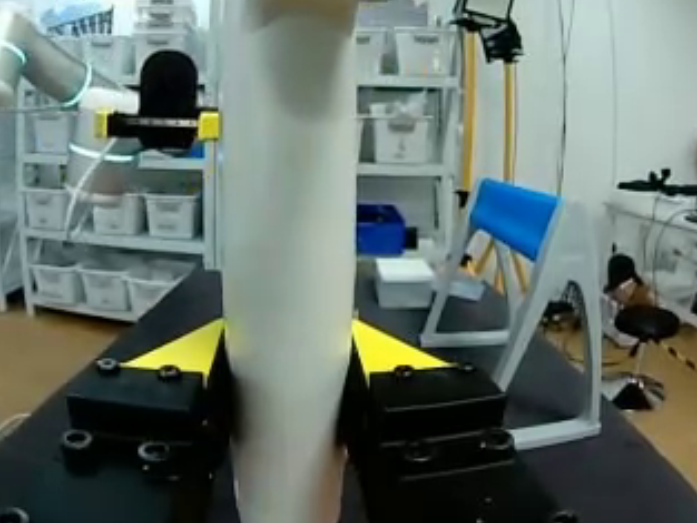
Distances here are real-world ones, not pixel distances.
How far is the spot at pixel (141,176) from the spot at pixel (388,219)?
about 1.48 metres
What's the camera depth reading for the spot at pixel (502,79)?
about 2.54 metres
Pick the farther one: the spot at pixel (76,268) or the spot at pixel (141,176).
the spot at pixel (141,176)
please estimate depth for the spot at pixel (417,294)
about 0.91 metres
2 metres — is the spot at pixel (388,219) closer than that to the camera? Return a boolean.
false
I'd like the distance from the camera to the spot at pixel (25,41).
about 0.61 metres
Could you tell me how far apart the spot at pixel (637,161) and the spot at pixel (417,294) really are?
about 2.70 metres
